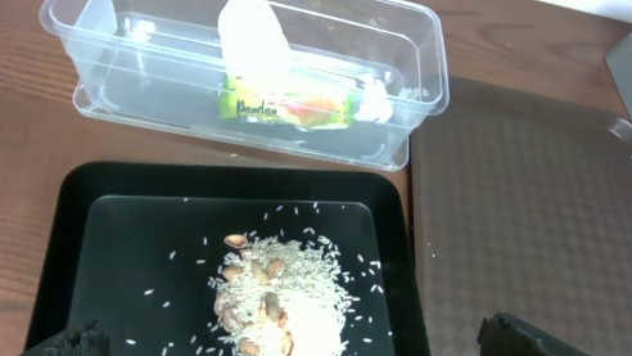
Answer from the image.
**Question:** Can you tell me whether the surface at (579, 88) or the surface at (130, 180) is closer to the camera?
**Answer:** the surface at (130, 180)

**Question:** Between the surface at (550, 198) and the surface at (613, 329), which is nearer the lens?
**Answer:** the surface at (613, 329)

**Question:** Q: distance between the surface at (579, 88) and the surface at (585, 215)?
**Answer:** approximately 0.196 m

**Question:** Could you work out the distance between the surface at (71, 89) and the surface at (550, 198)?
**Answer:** approximately 0.497 m

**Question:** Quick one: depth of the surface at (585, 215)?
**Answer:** approximately 0.450 m

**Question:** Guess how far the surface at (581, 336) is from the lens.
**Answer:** approximately 0.377 m

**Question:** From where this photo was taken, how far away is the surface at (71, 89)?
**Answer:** approximately 0.389 m

